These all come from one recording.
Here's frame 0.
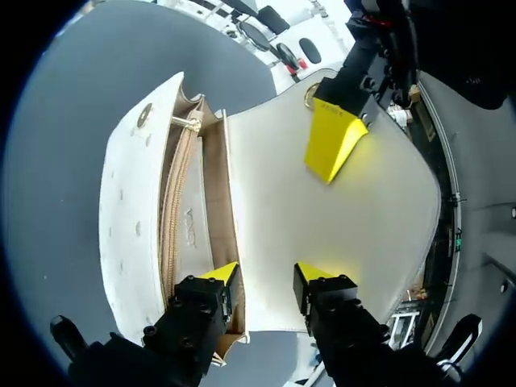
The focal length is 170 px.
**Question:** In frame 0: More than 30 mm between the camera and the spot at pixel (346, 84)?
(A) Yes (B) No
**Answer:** (A)

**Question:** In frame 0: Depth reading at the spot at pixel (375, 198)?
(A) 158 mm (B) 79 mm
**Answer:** (B)

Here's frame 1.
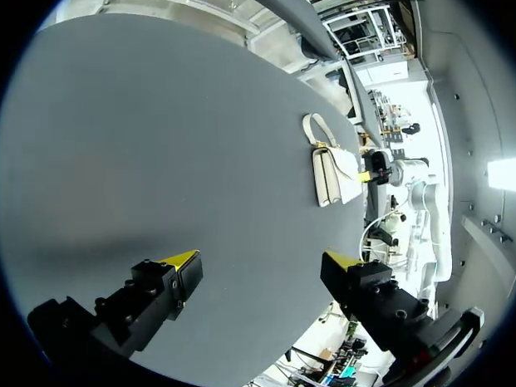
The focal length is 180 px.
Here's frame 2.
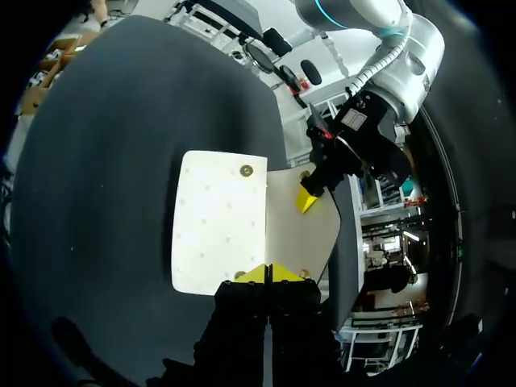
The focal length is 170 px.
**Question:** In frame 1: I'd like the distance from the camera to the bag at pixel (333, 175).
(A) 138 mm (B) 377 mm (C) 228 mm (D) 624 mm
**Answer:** (B)

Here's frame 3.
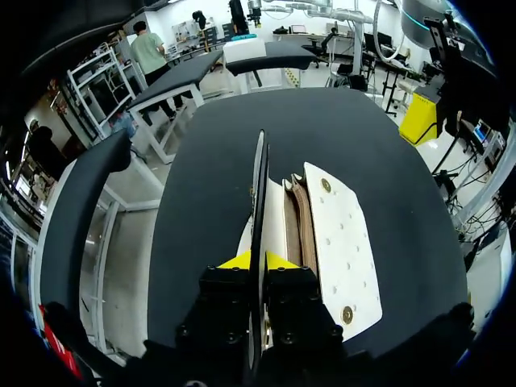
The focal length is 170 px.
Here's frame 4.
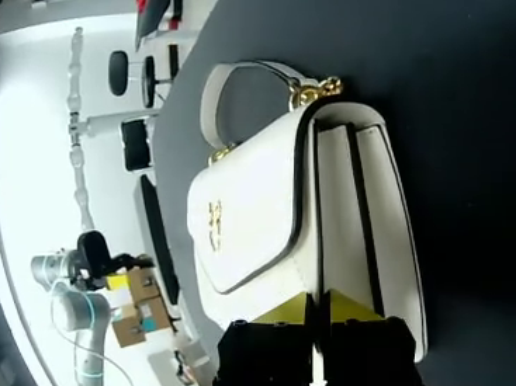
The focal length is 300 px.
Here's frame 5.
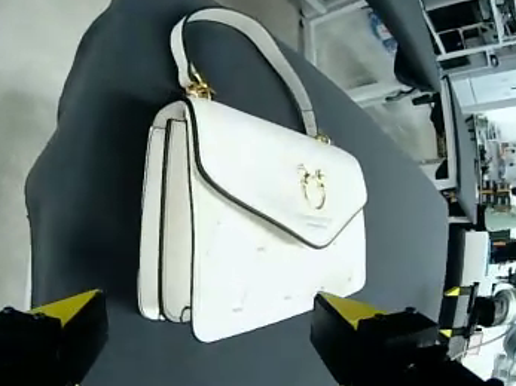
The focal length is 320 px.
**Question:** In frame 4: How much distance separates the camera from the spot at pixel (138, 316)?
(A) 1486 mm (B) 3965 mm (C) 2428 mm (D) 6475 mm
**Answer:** (C)

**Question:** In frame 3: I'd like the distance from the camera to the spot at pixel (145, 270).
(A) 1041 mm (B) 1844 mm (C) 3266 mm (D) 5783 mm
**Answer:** (A)

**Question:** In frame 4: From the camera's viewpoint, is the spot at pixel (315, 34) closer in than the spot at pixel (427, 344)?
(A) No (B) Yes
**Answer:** (A)

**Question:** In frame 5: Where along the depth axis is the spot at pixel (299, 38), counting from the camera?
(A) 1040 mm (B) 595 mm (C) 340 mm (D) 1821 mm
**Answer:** (D)

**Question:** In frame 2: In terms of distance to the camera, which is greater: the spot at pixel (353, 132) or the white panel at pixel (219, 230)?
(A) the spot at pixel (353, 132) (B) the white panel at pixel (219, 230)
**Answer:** (B)

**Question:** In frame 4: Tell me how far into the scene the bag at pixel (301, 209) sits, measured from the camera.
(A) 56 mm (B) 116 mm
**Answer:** (B)

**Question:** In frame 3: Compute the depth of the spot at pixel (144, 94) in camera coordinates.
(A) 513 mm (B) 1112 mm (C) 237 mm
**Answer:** (B)

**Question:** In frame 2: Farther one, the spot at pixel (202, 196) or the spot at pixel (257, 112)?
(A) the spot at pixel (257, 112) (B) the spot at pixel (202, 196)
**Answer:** (A)

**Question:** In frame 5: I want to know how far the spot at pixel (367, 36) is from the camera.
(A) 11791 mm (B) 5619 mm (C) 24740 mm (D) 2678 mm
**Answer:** (D)

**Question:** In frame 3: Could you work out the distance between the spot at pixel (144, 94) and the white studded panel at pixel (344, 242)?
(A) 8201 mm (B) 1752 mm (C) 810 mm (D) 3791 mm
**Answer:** (B)

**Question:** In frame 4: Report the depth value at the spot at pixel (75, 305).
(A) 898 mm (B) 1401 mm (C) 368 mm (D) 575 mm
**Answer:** (D)

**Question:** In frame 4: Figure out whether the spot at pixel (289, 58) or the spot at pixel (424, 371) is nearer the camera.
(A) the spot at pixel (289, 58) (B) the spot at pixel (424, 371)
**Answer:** (B)

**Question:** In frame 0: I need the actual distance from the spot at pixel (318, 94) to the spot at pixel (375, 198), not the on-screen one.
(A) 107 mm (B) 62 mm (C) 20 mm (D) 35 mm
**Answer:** (B)

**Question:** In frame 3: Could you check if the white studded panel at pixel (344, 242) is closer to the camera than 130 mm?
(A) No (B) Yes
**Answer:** (A)

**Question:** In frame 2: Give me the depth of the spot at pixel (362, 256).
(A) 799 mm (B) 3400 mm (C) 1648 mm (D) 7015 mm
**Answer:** (C)

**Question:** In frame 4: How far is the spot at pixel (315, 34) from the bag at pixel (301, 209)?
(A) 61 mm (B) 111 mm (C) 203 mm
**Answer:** (B)

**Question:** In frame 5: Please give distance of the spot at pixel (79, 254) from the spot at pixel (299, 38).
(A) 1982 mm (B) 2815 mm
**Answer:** (A)

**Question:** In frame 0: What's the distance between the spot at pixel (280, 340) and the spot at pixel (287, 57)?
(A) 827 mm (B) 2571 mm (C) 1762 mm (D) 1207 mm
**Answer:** (C)

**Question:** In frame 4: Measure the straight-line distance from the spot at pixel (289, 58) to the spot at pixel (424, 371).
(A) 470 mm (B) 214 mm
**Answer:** (B)

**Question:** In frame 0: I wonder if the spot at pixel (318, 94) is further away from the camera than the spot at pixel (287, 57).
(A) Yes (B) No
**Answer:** (B)

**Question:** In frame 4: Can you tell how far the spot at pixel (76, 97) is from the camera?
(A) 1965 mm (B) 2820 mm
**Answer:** (A)

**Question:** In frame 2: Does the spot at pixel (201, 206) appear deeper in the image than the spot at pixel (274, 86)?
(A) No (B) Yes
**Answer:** (A)

